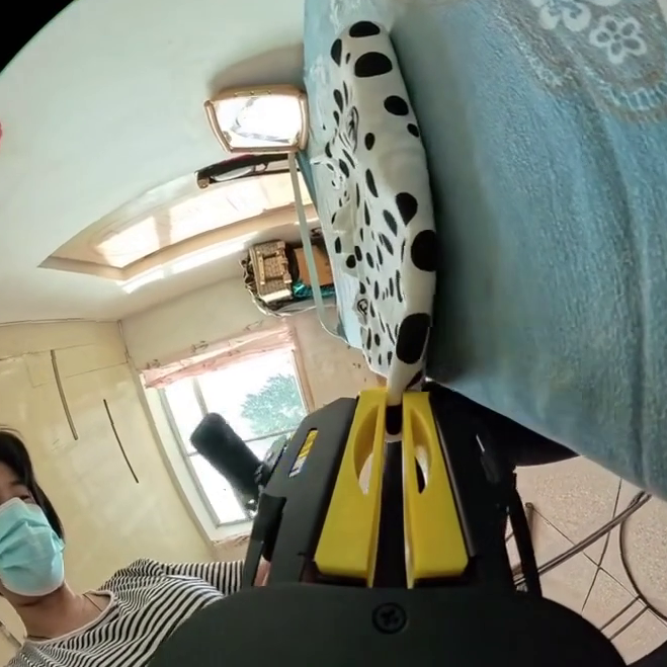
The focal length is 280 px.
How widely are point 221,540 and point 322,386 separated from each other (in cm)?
392.4

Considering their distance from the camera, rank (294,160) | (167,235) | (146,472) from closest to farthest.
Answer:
(294,160), (167,235), (146,472)

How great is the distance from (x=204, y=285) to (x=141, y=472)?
10.673 ft

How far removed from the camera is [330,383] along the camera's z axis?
4620 millimetres

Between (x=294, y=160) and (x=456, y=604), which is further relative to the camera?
(x=294, y=160)

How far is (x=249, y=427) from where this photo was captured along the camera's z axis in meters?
4.88

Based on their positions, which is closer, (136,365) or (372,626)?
(372,626)

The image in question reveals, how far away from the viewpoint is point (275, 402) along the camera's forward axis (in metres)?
4.80

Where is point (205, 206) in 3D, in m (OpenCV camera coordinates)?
(-1.208, -1.209, 2.493)

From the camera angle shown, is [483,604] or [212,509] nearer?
[483,604]

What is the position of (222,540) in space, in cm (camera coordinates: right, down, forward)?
(-251.5, 398.4, 459.7)

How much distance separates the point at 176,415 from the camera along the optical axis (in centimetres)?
494.6

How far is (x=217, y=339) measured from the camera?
4536 mm

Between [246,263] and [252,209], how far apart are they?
971mm

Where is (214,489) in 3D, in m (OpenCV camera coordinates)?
(-2.601, 2.990, 5.039)

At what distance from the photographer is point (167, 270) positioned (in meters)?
3.44

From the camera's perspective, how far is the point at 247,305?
177.48 inches

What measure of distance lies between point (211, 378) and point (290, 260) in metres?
2.53

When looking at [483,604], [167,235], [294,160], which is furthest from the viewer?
[167,235]

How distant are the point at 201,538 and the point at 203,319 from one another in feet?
14.15

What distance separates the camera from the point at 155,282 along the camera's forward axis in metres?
3.71

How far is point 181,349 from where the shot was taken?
4544 millimetres

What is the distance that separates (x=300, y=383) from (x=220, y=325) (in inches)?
63.01
